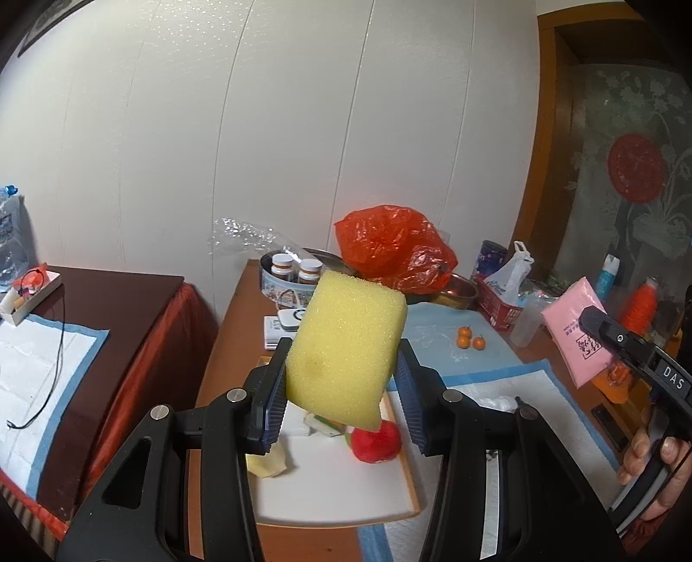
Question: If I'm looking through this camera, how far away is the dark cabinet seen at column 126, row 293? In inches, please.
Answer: 25.5 inches

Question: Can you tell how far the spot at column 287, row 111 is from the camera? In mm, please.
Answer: 673 millimeters

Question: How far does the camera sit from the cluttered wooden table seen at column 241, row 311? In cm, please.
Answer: 58.8 centimeters

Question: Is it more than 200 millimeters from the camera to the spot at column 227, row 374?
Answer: Yes

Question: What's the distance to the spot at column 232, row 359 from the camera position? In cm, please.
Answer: 44.8 centimeters

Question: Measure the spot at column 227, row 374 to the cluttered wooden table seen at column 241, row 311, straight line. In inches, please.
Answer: 7.9 inches

